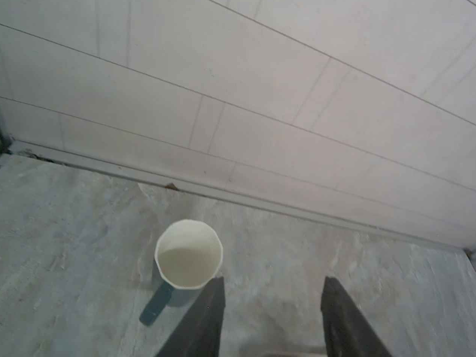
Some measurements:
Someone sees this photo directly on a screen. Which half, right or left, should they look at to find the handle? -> Left.
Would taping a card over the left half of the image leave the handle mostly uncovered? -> No.
